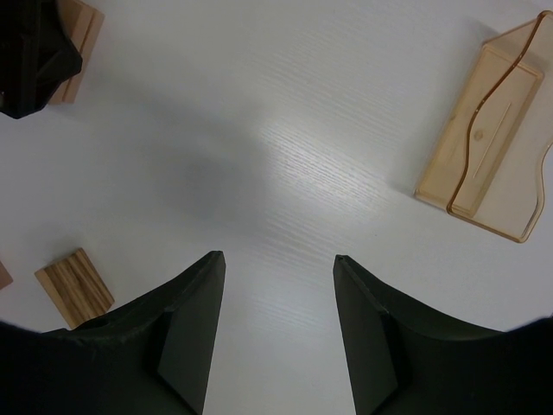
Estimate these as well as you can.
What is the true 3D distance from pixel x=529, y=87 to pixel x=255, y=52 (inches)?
10.2 in
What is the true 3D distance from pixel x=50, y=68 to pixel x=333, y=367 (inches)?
14.1 in
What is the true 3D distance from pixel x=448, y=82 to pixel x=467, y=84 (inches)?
0.7 in
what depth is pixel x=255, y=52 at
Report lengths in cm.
28.4 cm
